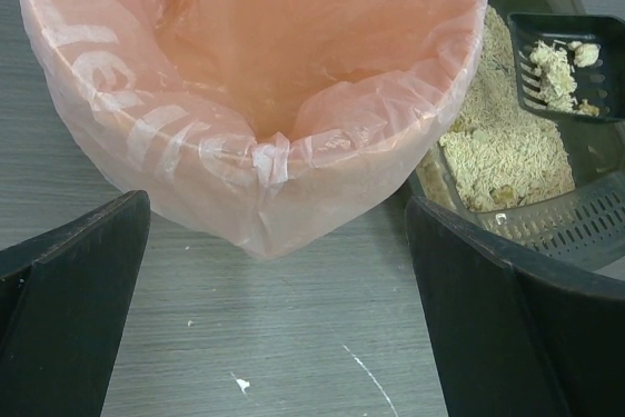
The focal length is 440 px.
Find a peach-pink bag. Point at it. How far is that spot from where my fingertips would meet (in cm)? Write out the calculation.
Where the fingertips would meet: at (275, 201), depth ≈ 14.9 cm
Peach-pink bag: at (250, 50), depth ≈ 39.2 cm
Ahead = object depth - fingertip depth = 39.2 - 14.9 = 24.3 cm
Right of the fingertips ≈ -2.6 cm
Down from the fingertips ≈ -10.8 cm
Straight-line distance = √(ahead² + right² + down²) = √(24.3² + (-2.6)² + (-10.8)²) = 26.7 cm
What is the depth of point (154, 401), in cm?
35.4
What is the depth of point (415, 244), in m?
0.140
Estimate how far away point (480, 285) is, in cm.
9.4
